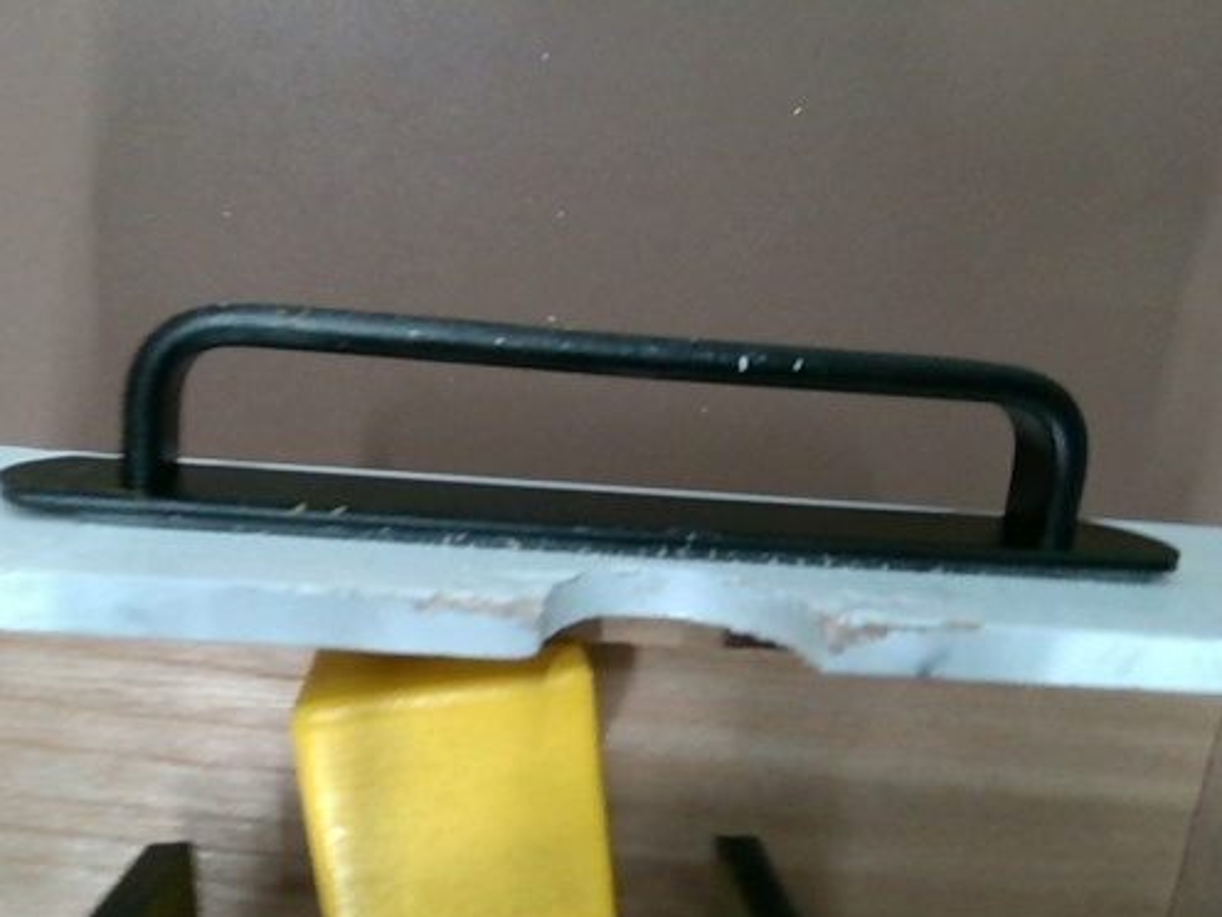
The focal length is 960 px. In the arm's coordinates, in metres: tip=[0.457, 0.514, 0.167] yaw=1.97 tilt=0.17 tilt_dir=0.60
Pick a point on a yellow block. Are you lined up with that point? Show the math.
Yellow block: at (454, 807)
Spot straight below the gripper: (455, 861)
Gap right in the image ≈ 0.001 m
Gap up in the image ≈ 0.017 m
Image right, in the arm's axes = (cos(yaw), sin(yaw)) = (cos(1.97), sin(1.97)) = (-0.389, 0.921)
Image up, in the arm's axes = (-sin(yaw), cos(yaw)) = (-0.921, -0.389)
Move = gap right · image right + gap up · image up = 0.001 · (-0.389, 0.921) + 0.017 · (-0.921, -0.389) = (-0.016, -0.006) m
New position = tip + move = (0.457, 0.514) + (-0.016, -0.006) = (0.441, 0.508) m
Distance to move = √((-0.016)² + (-0.006)²) = 0.017 m
Lined up (within 0.02 m)? 0.017 < 0.02, so yes
